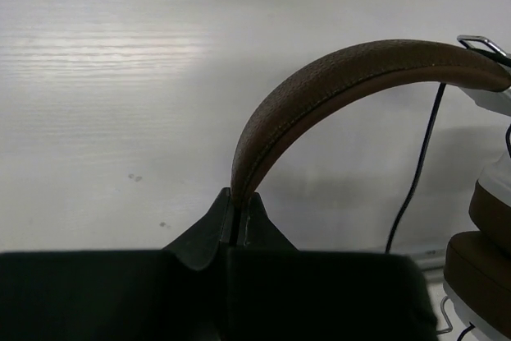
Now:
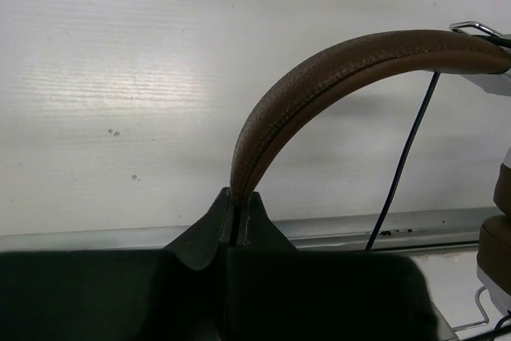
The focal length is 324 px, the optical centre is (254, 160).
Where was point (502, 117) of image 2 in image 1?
out of view
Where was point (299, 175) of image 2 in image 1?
[346, 207]
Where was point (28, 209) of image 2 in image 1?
hidden
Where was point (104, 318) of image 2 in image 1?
on the gripper
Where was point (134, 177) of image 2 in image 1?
[162, 224]
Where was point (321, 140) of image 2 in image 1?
[371, 167]
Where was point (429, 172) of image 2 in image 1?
hidden
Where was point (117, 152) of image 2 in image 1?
[141, 199]
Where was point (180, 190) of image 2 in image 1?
hidden
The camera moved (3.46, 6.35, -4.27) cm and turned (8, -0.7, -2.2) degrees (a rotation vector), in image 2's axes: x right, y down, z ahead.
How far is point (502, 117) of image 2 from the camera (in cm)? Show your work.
In image 1: out of view, so can't triangulate
Depth ≈ 32.0 cm
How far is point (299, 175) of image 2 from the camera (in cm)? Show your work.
In image 1: (346, 207)
Lens distortion: small
Without the rotation = (346, 207) rotated by (-8, 0.7, 2.2) degrees = (350, 258)
Disparity in y = 258 - 175 = 83 px
Pixels from centre = 258 - 160 = 98 px
Depth = (focal length · move down - pixels from centre · move ahead) / disparity = (324 · 6.35 - 98 · (-4.27)) / 83 = (2057.4 - (-418.46)) / 83 = 2475.86 / 83 = 29.8 cm
